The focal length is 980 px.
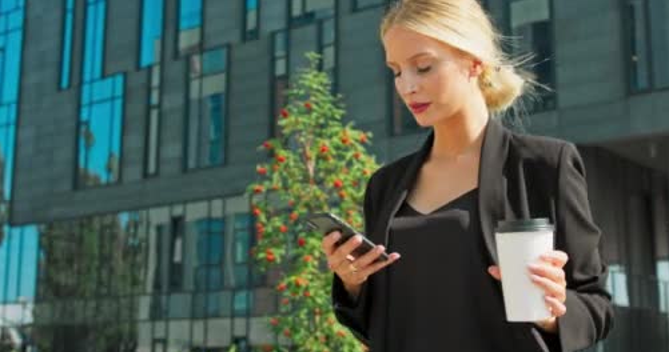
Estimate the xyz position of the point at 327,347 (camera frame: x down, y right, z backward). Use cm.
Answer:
(206, -8, -1176)

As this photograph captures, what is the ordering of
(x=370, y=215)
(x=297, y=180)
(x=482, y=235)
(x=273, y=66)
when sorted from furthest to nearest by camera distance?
1. (x=273, y=66)
2. (x=297, y=180)
3. (x=370, y=215)
4. (x=482, y=235)

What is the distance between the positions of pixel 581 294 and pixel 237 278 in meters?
28.1

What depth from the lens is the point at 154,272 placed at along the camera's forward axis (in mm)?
32351

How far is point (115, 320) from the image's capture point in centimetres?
3302

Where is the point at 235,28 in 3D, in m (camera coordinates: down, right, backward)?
(-4.66, -3.12, -30.80)

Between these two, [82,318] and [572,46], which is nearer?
[572,46]

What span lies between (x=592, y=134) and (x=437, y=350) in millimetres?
21400

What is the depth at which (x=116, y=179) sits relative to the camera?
33.3 metres

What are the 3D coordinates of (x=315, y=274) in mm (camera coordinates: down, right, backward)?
(1194, -228, -11908)

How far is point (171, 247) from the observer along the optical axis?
31955 millimetres

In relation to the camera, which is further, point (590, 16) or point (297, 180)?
point (590, 16)

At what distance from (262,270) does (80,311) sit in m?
23.5

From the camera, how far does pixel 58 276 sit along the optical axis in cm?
3559

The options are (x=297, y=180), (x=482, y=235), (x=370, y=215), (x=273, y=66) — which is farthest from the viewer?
(x=273, y=66)

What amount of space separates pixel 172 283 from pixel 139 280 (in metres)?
1.55

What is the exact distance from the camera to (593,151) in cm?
2366

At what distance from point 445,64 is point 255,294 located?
89.6ft

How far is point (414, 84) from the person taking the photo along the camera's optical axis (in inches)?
93.4

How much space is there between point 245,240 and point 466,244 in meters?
28.1

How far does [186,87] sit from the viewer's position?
104 ft

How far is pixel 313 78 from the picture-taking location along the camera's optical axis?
13028 millimetres
